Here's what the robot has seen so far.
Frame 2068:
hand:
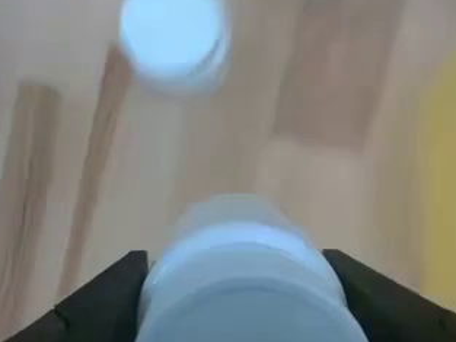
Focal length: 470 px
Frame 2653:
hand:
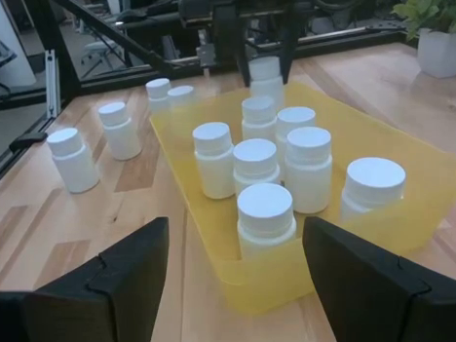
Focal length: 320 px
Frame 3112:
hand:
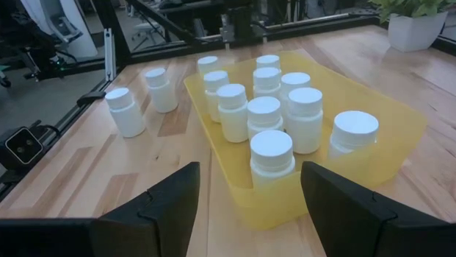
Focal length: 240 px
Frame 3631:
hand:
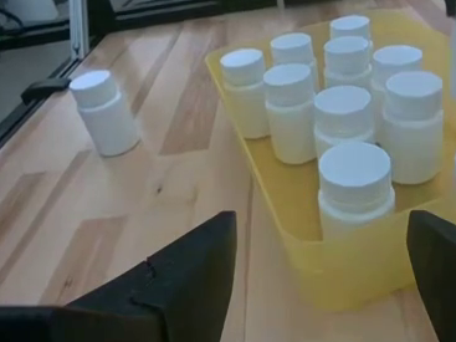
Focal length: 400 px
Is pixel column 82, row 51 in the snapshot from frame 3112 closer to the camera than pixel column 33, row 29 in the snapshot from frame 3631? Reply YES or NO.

NO

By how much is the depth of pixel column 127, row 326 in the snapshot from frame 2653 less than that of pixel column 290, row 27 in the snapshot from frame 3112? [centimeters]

64.1 cm

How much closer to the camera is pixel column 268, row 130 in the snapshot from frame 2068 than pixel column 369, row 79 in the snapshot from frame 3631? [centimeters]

7.3 cm

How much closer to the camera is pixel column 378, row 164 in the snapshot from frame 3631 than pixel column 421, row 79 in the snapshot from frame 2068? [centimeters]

4.3 cm

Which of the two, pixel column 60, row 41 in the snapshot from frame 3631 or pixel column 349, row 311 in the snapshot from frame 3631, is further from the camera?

pixel column 60, row 41 in the snapshot from frame 3631

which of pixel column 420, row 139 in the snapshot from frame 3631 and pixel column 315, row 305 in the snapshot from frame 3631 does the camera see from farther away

pixel column 420, row 139 in the snapshot from frame 3631

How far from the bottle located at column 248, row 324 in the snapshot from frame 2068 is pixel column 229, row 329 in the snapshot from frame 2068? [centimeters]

around 0.3 cm

